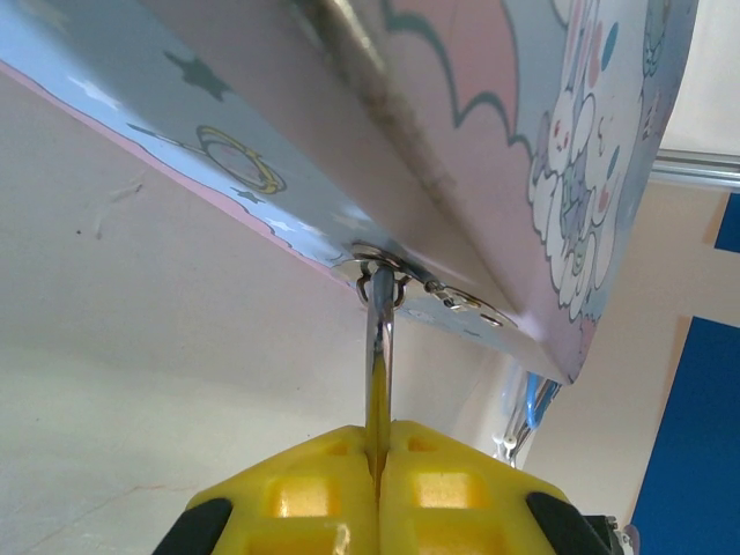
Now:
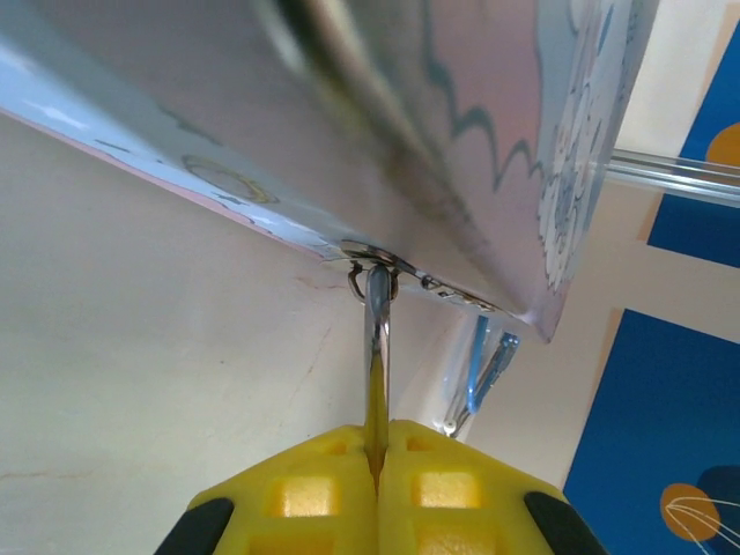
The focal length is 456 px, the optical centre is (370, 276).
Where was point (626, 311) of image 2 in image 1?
[694, 319]
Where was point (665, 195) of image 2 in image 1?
[732, 195]
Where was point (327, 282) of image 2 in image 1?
hidden
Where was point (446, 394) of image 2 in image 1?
[505, 410]
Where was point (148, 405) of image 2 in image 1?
[241, 426]
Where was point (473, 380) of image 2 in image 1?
[532, 395]
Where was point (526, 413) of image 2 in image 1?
[591, 427]
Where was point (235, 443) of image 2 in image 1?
hidden
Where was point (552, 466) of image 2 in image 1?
[621, 483]
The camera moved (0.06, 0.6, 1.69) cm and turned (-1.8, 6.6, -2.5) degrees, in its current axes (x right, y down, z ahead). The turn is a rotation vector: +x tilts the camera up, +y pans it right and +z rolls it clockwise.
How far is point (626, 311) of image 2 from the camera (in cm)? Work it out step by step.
Same point in image 1: (694, 319)
Lens distortion: small
With the camera's turn undone = (694, 319) rotated by (1.8, -6.6, 2.5) degrees = (618, 314)
Disparity in x = 618 - 626 = -8 px, too small to triangulate
Depth ~ 65.4 cm
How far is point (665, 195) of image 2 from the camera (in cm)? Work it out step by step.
Same point in image 1: (732, 195)
Lens distortion: small
With the camera's turn undone = (732, 195) rotated by (1.8, -6.6, 2.5) degrees = (658, 201)
Disparity in x = 658 - 665 = -7 px, too small to triangulate
Depth ~ 71.5 cm
